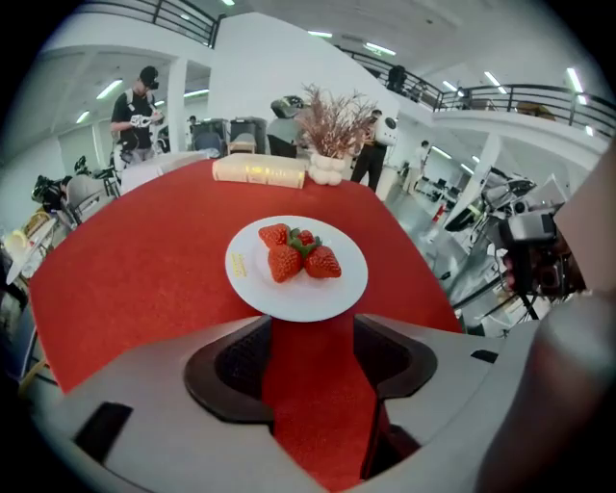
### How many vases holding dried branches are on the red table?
Just one

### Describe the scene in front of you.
A white plate of strawberries sits on a red tabletop, with a thick cream-coloured book-like object and a white vase of dried reddish branches behind it. Your gripper's two jaws reach in from the bottom of the view. Around the table is a large bright indoor space with people, equipment and a railed upper level.

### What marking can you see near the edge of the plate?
There is a small patch of gold or yellow marking on the left side of its rim.

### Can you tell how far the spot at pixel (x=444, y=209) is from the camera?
roughly 83.8 inches

